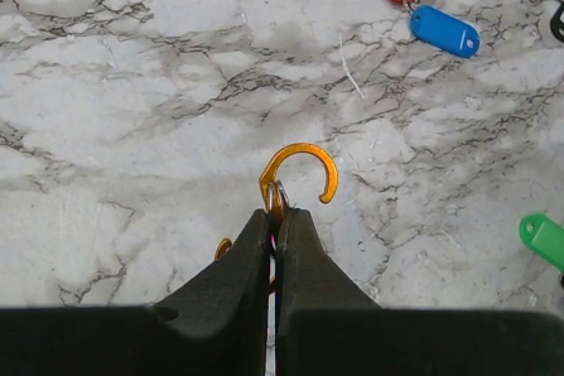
(1) If a robot asked for the item further left, in the camera's view, chose wrongly, which did it take, the blue-tagged key located at (434, 27) or the green key located at (544, 235)?
Solution: the green key
(2) From which side should air be blown at the blue-tagged key located at (434, 27) to move it toward the photo's middle, right or left?
Solution: right
(3) Is the green key located at (544, 235) less or more of a hazard to an arm working on the left side of the view than to one on the right?
Solution: less
